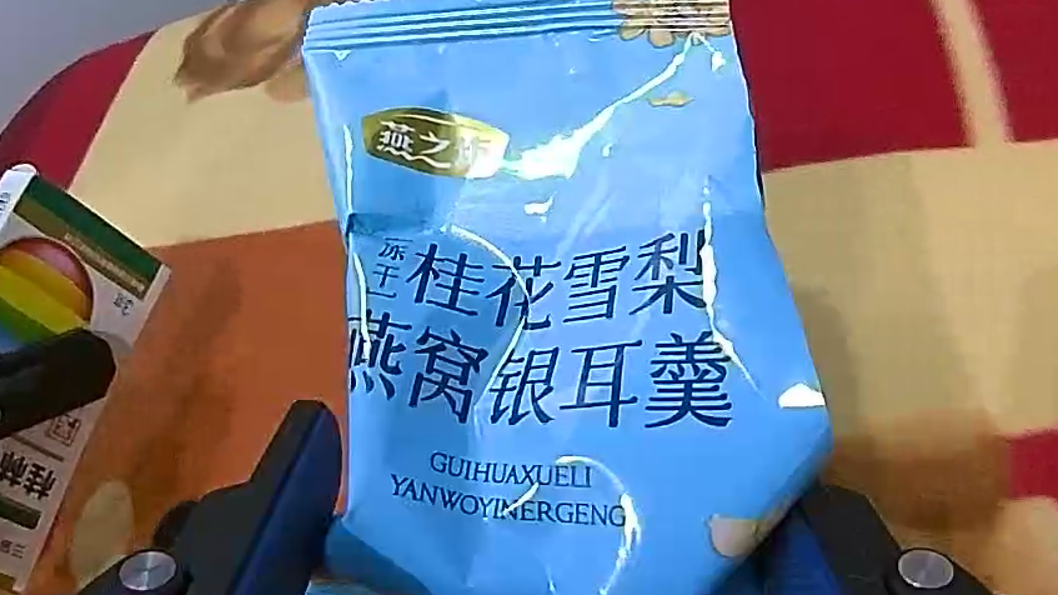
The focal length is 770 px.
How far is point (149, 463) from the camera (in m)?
0.219
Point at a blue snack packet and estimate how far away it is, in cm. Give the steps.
Position in the image: (586, 409)
Opposite edges: (349, 343), (805, 345)
Span in pixels = √((805 - 349)² + (345 - 343)²) = 456 px
True span ≈ 6.0 cm
Depth = focal length · true span / span in pixels = 770 · 6.0 / 456 = 10.1 cm
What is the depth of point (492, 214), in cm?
11.4
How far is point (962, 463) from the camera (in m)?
0.142
